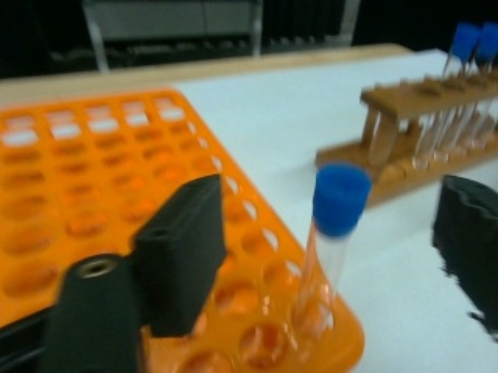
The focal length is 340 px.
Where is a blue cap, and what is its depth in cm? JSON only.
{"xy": [343, 185], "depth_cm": 9.6}
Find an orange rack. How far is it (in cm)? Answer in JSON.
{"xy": [89, 159], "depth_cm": 19.4}
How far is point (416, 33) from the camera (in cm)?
127.6
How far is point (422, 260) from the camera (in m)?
0.232
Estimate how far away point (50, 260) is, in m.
0.140
